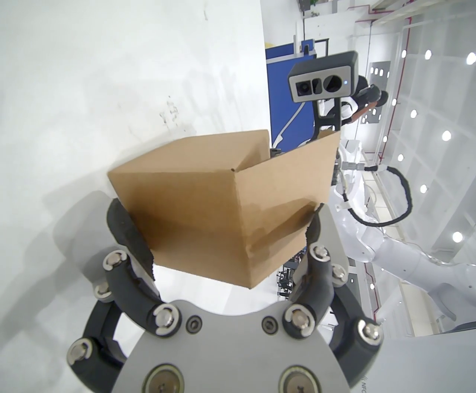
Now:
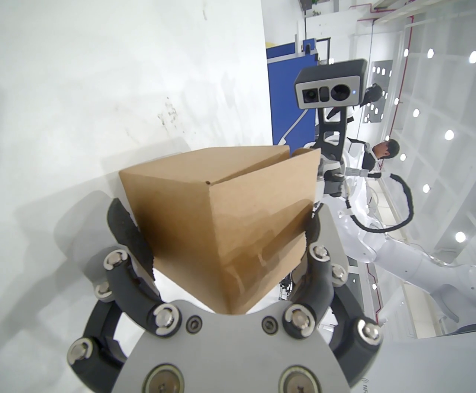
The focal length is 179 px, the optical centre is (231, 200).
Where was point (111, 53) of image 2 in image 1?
[114, 51]
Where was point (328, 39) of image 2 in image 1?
[326, 40]
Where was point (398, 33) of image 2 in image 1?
[395, 34]
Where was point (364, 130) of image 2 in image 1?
[362, 130]
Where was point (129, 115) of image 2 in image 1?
[132, 113]
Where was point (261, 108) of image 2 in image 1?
[260, 108]
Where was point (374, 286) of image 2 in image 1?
[372, 285]
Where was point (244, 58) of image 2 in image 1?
[243, 58]
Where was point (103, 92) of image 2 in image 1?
[107, 90]
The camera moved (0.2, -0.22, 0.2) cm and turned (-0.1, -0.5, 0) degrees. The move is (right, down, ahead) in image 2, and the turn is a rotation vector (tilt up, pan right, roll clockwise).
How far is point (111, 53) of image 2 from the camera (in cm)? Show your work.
In image 1: (114, 51)
Lens distortion: too large to triangulate
Estimated depth ≈ 9.9 cm
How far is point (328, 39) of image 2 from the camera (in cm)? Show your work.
In image 1: (326, 40)
Lens distortion: too large to triangulate
Estimated depth ≈ 282.6 cm
